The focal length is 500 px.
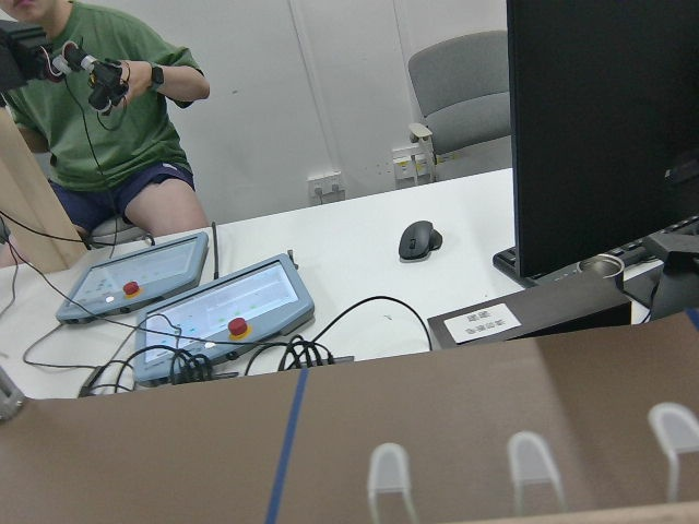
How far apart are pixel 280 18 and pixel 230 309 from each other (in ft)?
5.529

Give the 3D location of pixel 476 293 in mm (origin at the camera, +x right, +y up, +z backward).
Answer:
(195, -51, -782)

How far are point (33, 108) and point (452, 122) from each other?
149.1cm

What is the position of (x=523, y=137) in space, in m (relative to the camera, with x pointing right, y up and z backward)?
(0.160, 0.114, -0.468)

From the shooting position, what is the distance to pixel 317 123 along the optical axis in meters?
2.349

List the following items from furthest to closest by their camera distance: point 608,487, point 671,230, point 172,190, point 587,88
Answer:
point 172,190 > point 671,230 > point 587,88 > point 608,487

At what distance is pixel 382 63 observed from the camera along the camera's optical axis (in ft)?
7.215

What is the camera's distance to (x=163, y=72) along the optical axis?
139.6 cm

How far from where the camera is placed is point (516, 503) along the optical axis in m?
0.379

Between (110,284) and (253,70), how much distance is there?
1481 mm

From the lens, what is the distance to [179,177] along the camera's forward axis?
1.507 meters

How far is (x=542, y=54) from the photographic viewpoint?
1.420ft

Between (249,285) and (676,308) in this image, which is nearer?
(676,308)

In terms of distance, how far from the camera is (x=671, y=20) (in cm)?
45.1

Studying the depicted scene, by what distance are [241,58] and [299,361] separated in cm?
189.2

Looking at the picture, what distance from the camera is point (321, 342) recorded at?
0.772 m

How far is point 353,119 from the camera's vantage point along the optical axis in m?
2.329

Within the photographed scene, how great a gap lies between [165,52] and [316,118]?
92.3 centimetres

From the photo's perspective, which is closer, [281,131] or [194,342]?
[194,342]

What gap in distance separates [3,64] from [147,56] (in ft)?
1.734

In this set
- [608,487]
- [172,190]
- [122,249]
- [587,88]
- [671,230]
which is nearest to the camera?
[608,487]

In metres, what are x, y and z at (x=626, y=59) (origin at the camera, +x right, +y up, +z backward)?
(0.250, 0.183, -0.457)

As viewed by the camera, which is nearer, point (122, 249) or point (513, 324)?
point (513, 324)
